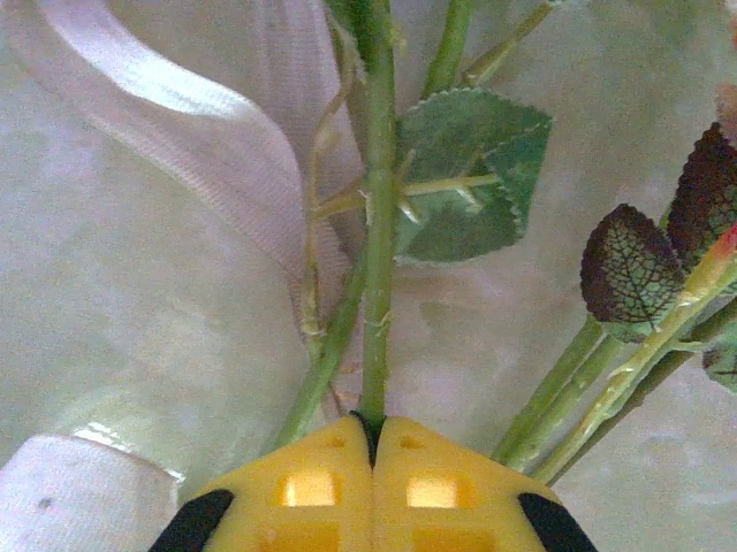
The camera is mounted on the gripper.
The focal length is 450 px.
Q1. How far does the camera sit from the surface at (x=249, y=177)? In centimetres, please. Tell me briefly.
A1. Close to 9.5 cm.

Q2. From this vantage point, how far off is the surface at (x=430, y=92)? In centimetres, please. Tell me briefly.
A2. I'd say 9.1 cm.

Q3. How much is the distance from the surface at (x=280, y=23) to the surface at (x=124, y=349)? In centimetres, please. Tell me briefly.
A3. ~7.7 cm

Q4. As seen in the photo, which lies farther from the camera: the surface at (x=656, y=436) or the surface at (x=134, y=96)? Tell me briefly.
A4. the surface at (x=656, y=436)

Q5. Give the depth of the surface at (x=602, y=105) relative to the camera. In centimetres, please. Tell me briefly.
A5. The depth is 9.8 cm.

Q6. Quick one: depth of the surface at (x=124, y=349)? In centimetres, please. Tell me briefly.
A6. About 10.1 cm.

Q7. If I drew a straight line from the surface at (x=656, y=436) to the surface at (x=430, y=92), how long would it be? In centimetres, please. Tell me briefly.
A7. About 10.4 cm apart.

Q8. how far between the surface at (x=602, y=105) and the surface at (x=134, y=96)
In centimetres, please. Tell me briefly.
A8. ~9.8 cm

